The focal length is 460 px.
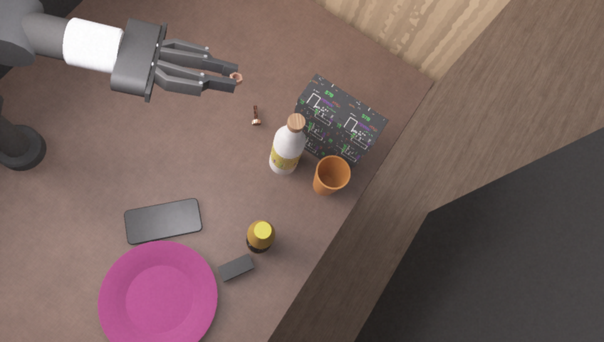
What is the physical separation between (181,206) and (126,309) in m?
0.218

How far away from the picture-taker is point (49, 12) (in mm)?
980

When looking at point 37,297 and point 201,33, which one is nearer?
point 37,297

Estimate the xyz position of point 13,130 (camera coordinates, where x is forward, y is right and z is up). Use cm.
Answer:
(83.9, -52.3, 7.4)

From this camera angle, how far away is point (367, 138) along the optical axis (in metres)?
0.826

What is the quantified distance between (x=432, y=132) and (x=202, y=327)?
1336 millimetres

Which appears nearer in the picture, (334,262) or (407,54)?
(407,54)

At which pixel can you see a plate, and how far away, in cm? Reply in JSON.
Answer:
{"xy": [157, 295], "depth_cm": 89.2}

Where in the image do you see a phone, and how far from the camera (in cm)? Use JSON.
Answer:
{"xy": [162, 221], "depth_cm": 92.8}

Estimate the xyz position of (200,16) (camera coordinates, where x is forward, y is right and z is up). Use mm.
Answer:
(1079, -236, 361)

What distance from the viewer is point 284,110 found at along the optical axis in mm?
1041

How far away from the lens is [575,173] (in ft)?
3.055

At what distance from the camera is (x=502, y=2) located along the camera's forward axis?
2.876 ft

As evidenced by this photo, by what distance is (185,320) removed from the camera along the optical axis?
0.885m

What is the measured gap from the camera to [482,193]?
136.7cm

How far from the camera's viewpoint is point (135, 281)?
2.933 ft

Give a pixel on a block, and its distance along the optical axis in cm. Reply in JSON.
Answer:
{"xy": [236, 267], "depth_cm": 90.6}

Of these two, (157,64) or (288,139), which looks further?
(288,139)

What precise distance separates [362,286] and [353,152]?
3.042ft

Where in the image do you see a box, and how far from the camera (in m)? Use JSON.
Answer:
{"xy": [337, 122], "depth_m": 0.826}

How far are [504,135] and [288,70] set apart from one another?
4.093 feet
